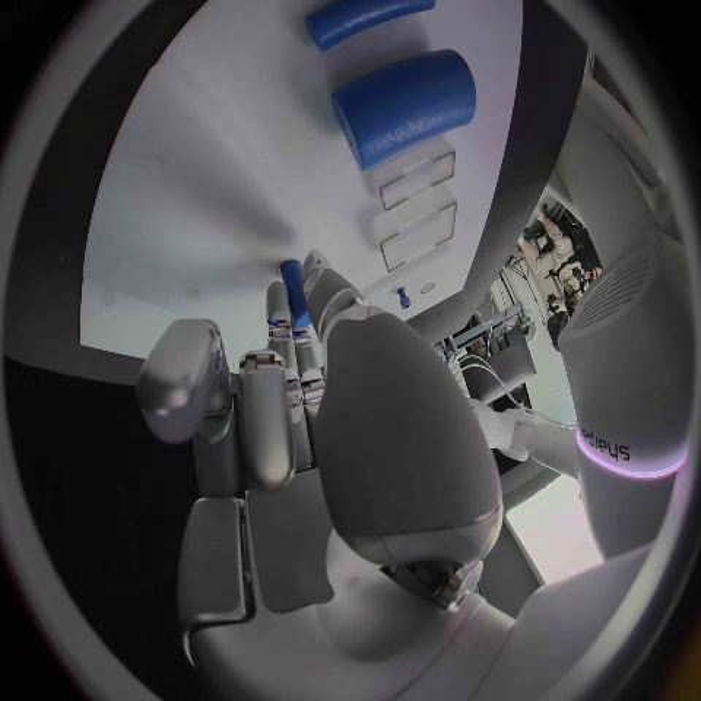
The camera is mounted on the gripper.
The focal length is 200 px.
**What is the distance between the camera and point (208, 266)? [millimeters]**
Approx. 110 mm

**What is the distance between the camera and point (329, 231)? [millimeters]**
Approx. 133 mm

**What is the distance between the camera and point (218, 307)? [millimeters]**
Approx. 147 mm

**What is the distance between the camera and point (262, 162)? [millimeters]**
Approx. 78 mm

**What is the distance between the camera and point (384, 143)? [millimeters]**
Approx. 62 mm

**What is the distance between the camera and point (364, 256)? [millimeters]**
Approx. 170 mm

